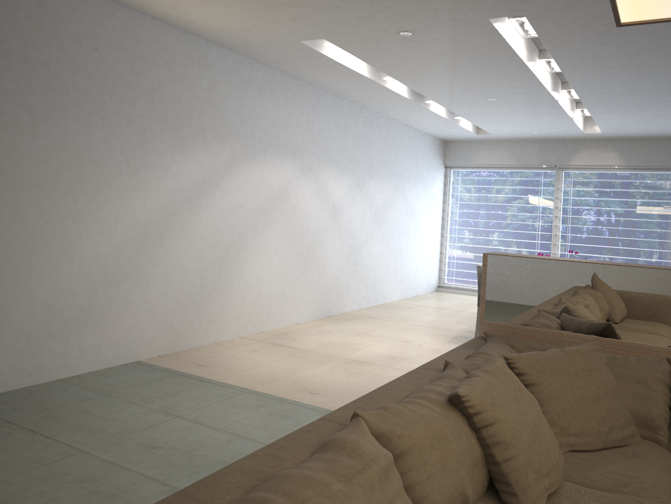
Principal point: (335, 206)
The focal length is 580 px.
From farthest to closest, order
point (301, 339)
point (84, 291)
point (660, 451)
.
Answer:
point (301, 339), point (84, 291), point (660, 451)

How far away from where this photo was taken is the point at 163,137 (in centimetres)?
435

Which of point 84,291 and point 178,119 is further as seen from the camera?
point 178,119

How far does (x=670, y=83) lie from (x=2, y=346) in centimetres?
556

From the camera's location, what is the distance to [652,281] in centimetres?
243

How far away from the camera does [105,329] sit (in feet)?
13.1

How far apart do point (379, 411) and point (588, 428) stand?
943 millimetres

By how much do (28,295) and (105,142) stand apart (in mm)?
1097

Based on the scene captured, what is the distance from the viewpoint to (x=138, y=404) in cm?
331

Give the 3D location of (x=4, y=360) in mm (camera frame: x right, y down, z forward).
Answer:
(-1932, 898, 3378)

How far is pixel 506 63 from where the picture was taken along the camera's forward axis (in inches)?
190

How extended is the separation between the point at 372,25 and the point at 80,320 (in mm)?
2816

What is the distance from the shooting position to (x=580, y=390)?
2039mm

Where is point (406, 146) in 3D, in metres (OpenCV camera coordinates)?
(1.02, -0.85, 8.30)

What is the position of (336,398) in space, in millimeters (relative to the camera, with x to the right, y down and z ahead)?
(6, 1206, 3637)

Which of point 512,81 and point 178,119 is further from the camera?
point 512,81

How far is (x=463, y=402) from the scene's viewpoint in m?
1.58

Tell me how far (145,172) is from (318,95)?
2513 millimetres

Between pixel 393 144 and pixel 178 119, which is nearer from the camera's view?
pixel 178 119

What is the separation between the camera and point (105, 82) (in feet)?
12.8

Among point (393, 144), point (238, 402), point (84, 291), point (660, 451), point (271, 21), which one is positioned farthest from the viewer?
point (393, 144)

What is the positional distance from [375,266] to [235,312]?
2.82 m

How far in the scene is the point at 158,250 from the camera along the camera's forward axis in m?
4.36
